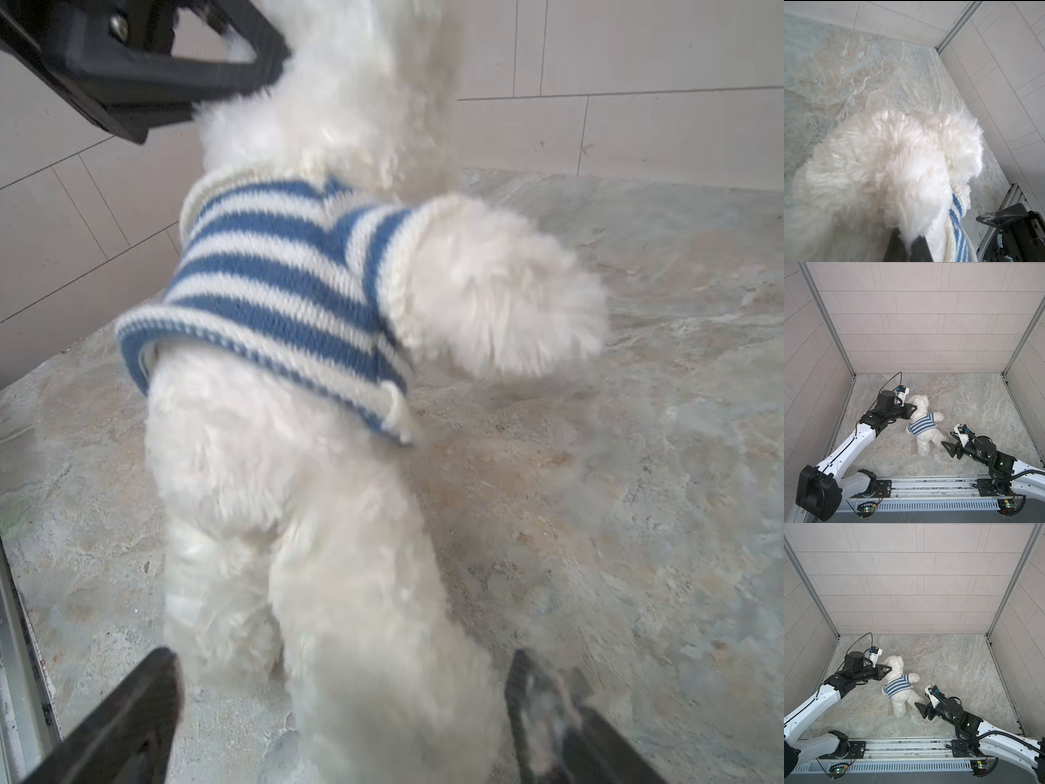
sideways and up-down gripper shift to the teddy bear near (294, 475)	left 0.010m, up 0.016m
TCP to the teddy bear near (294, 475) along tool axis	0.048m
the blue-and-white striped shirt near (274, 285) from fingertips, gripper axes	left 0.016m, up 0.062m, forward 0.071m
